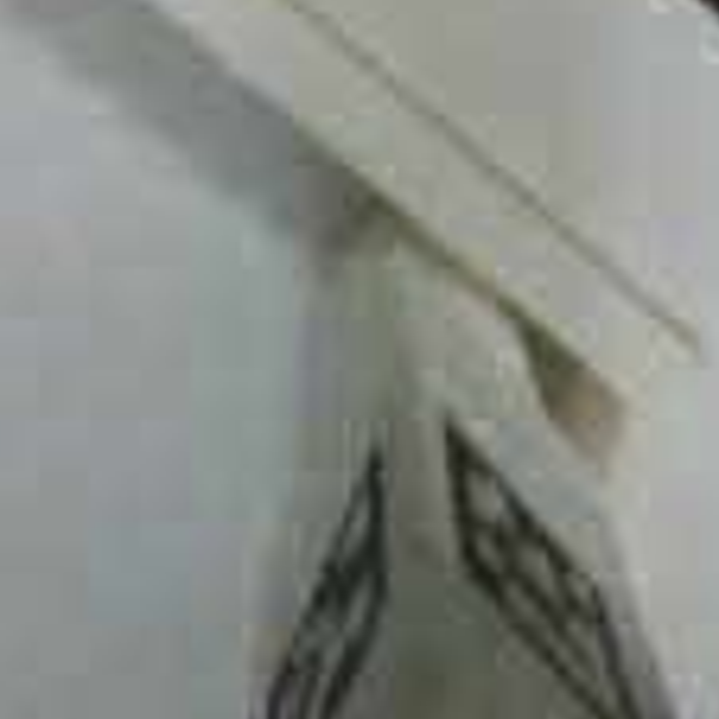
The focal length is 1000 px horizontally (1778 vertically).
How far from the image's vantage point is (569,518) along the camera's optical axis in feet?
0.353

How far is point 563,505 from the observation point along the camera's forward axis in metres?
0.108

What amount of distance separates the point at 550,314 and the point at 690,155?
2.0cm

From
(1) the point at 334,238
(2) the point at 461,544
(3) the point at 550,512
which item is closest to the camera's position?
(2) the point at 461,544

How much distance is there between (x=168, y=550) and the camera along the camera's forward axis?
156 millimetres

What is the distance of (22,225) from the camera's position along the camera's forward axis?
147mm

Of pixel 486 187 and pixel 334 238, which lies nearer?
pixel 486 187

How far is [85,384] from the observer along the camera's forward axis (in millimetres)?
151

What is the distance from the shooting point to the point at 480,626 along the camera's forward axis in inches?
2.90

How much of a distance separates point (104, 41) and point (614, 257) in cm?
7.2

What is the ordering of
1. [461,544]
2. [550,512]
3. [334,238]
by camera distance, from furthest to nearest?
[334,238]
[550,512]
[461,544]

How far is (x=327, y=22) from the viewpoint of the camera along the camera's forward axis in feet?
0.381

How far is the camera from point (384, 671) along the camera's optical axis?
7.3cm

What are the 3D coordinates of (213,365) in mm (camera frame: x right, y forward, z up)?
(-22, 151, -1)

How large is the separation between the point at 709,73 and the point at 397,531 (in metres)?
0.058

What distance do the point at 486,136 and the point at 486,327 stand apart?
14 mm

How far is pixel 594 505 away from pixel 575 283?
15 mm

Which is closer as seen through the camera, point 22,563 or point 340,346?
point 340,346

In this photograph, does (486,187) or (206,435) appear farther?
(206,435)

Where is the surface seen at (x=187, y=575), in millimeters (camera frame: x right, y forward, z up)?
(-26, 157, -19)

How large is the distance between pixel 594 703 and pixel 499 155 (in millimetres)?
47

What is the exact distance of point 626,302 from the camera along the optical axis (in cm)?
12.2

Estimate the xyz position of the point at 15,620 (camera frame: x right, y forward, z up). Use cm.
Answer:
(-5.3, 15.8, -2.2)
